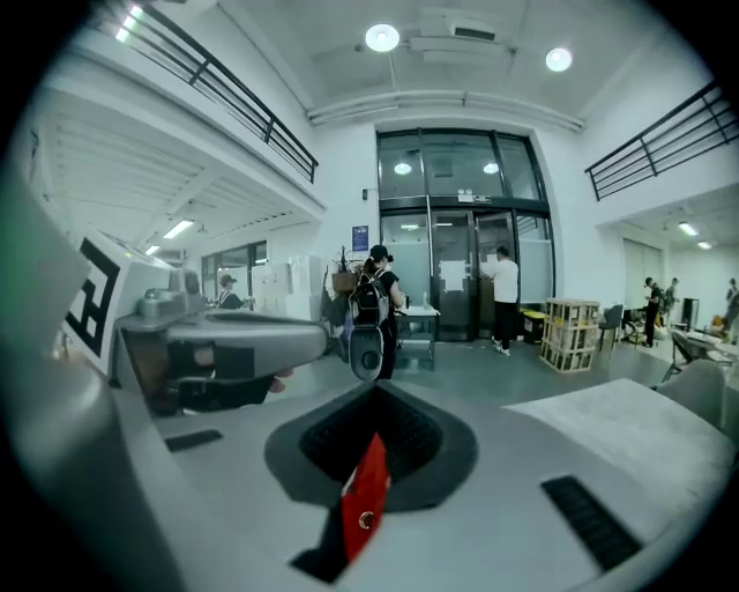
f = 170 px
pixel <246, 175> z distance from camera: 1413 mm.
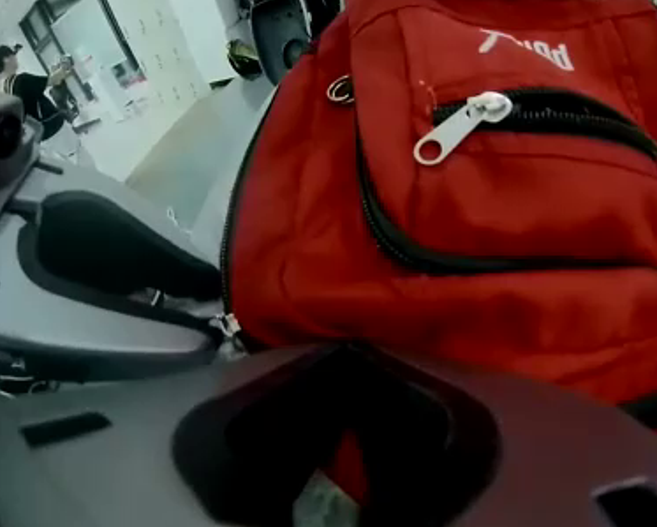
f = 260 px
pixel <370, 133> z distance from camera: 117 mm.
